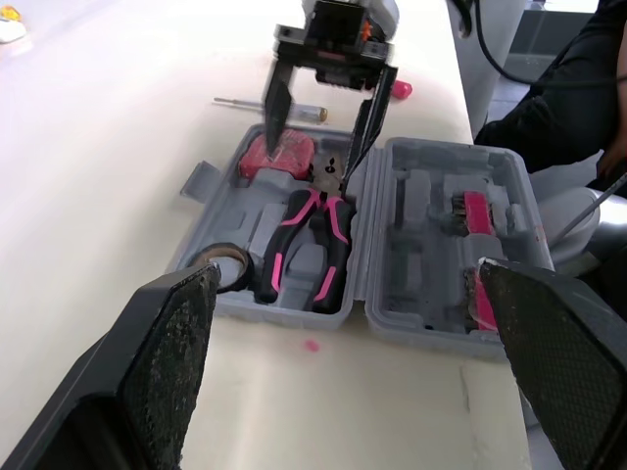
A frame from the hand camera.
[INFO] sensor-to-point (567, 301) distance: 0.070 meters.
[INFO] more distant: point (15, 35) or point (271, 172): Point (15, 35).
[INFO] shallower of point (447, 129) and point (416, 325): Point (416, 325).
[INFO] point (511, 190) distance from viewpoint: 0.311 meters.
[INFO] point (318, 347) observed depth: 0.235 meters.
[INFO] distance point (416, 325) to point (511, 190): 0.159 meters.
